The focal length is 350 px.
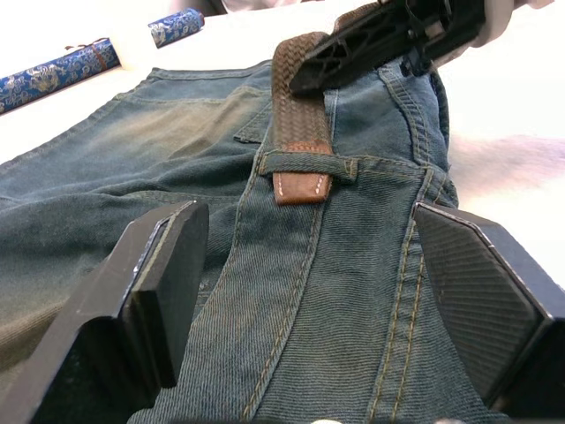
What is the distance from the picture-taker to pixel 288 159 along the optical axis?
199 mm

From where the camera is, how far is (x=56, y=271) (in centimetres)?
20.6

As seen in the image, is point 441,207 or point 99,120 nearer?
point 441,207

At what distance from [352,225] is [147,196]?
145 millimetres

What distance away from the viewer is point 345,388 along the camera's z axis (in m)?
0.121

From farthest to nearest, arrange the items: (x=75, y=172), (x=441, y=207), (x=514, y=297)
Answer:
(x=75, y=172) > (x=441, y=207) > (x=514, y=297)

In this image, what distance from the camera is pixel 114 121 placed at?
1.277 feet

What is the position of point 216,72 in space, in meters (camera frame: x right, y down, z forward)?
(-0.084, -0.180, 0.452)

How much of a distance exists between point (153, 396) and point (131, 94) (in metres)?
0.451

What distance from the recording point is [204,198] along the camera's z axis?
23.3cm

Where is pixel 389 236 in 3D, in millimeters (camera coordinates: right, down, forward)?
(52, 12, 166)

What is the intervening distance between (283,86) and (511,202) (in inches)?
5.97

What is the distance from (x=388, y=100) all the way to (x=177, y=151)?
17.9cm

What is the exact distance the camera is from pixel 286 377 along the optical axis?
0.419 ft

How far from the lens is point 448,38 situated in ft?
0.627

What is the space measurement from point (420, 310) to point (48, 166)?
1.139 feet

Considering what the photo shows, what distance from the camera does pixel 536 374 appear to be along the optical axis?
0.060 meters

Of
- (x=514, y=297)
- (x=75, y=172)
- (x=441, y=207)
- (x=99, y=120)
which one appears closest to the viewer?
(x=514, y=297)

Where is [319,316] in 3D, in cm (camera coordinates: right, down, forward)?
(1.6, 4.4, 14.4)

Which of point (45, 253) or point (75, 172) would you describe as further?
point (75, 172)

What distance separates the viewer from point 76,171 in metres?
0.309

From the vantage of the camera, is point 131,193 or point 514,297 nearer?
point 514,297

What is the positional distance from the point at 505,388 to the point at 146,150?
315 millimetres
